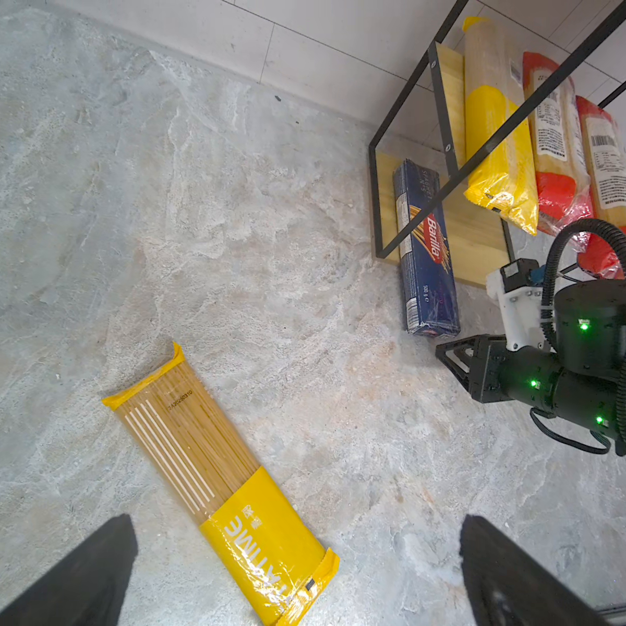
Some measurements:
[request] Give me the depth of the yellow pack at pixel x=214, y=477.
[reply] It's about 336 mm away.
[request] To grab the yellow pack at pixel x=214, y=477, do I steer left or right?
[reply] I'm going with left.
